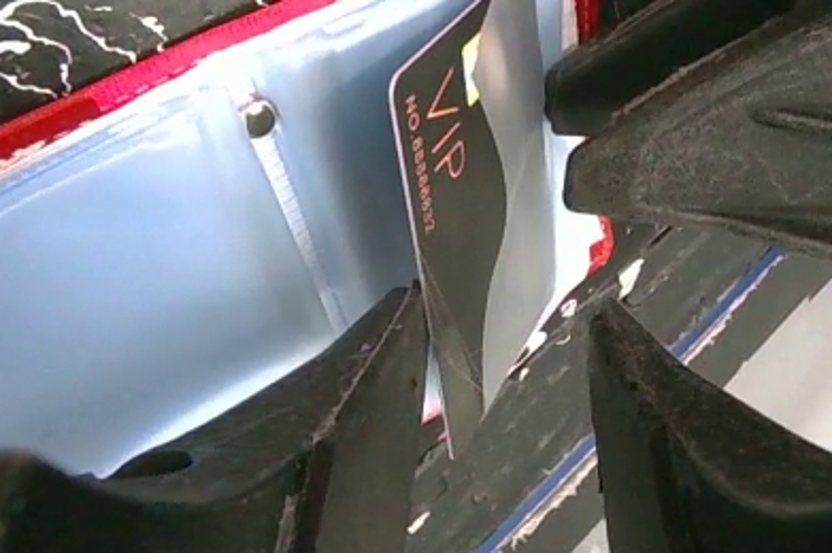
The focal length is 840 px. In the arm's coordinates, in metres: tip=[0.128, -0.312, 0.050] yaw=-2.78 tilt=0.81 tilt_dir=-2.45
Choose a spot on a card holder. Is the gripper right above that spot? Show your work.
Card holder: at (92, 300)
Where the gripper would land: (439, 260)
Offset right in the picture ≈ -0.056 m
Offset up in the picture ≈ 0.016 m, ignoring height (the point only appears below the landing spot because of the viewpoint)
Picture right, in the arm's axes = (cos(yaw), sin(yaw)) = (cos(-2.78), sin(-2.78)) = (-0.935, -0.354)
Picture up, in the arm's axes = (-sin(yaw), cos(yaw)) = (0.354, -0.935)
Move = offset right × picture right + offset up × picture up = -0.056 × (-0.935, -0.354) + 0.016 × (0.354, -0.935) = (0.058, 0.005) m
Target = tip + move = (0.128, -0.312) + (0.058, 0.005) = (0.186, -0.307) m
Distance to move = √(0.058² + 0.005²) = 0.058 m
Lined up (within 0.02 m)? 0.058 ≥ 0.02, so no
